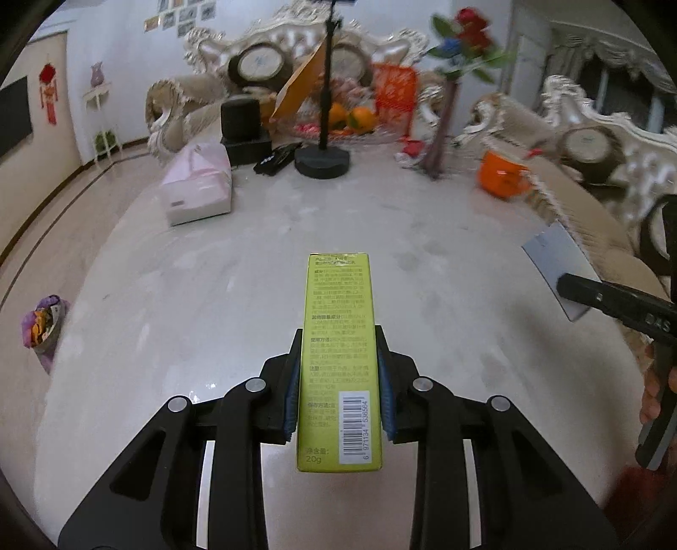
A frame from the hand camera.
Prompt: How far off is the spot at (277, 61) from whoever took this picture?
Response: Approximately 45.9 in.

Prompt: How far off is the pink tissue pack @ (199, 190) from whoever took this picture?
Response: Approximately 10.7 in.

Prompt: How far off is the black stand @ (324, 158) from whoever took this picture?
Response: Approximately 15.9 in.

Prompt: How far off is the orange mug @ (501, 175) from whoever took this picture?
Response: Approximately 15.3 in.

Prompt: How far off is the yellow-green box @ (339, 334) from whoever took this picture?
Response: Approximately 3.9 in.

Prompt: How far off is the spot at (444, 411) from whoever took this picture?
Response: Approximately 2.5 in.

